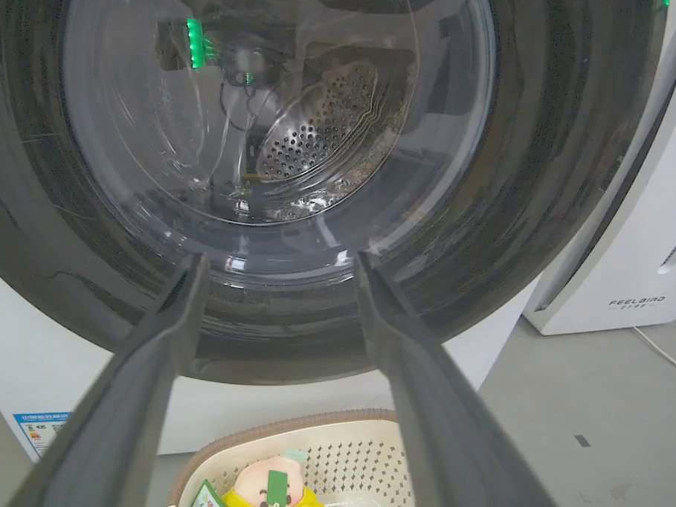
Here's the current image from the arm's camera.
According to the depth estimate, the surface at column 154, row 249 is 30.0 cm from the camera.
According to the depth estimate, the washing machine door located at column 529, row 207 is 32.0 cm from the camera.
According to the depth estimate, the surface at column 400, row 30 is 27.8 cm from the camera.
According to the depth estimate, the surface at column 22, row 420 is 37.7 cm from the camera.
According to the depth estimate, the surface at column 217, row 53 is 26.2 cm from the camera.
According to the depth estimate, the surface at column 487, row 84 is 29.0 cm from the camera.
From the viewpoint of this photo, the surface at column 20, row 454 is 45.6 cm away.
